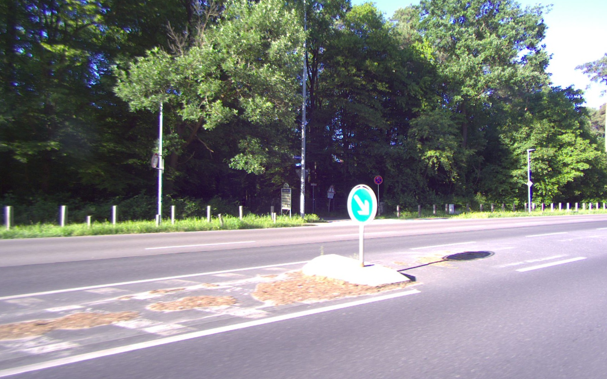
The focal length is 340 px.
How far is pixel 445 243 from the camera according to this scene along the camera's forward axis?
9629mm

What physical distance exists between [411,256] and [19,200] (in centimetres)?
1626

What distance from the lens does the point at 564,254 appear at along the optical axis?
8.26 m

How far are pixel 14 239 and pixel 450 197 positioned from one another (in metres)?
28.5

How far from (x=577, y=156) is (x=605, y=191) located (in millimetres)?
12355

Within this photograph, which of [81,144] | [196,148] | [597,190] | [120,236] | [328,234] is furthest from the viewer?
[597,190]

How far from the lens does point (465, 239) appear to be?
1053 centimetres

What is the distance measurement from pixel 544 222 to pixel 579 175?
26.4 m

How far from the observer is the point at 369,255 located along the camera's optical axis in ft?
25.5

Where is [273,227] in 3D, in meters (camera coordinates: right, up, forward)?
(-1.14, -1.40, 12.85)

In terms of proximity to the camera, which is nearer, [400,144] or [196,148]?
[196,148]

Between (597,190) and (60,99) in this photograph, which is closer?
(60,99)

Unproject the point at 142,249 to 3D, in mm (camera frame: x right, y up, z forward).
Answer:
(-3776, -1344, 7851)

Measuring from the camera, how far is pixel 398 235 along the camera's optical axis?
36.8 feet

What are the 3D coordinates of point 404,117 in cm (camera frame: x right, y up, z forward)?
(912, 623, 3075)

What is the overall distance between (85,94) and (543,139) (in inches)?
1556

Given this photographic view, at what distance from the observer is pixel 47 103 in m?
17.0

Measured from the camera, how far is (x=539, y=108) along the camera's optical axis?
113 ft

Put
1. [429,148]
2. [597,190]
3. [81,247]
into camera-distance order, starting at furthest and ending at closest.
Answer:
[597,190] > [429,148] > [81,247]

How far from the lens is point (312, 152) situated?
30.8 metres

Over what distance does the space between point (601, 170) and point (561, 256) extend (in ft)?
135

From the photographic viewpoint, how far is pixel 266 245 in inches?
344

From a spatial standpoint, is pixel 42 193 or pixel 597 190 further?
pixel 597 190
